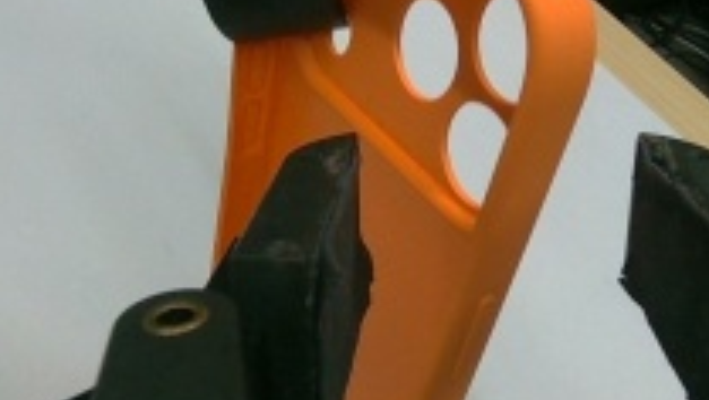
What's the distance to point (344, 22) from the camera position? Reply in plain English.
Point (344, 22) has a depth from the camera of 5.4 inches.
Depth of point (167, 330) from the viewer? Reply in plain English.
From the lens, point (167, 330) is about 2.6 inches away.
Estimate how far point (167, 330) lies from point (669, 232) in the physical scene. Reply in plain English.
The distance of point (669, 232) from point (167, 330) is about 2.3 inches.
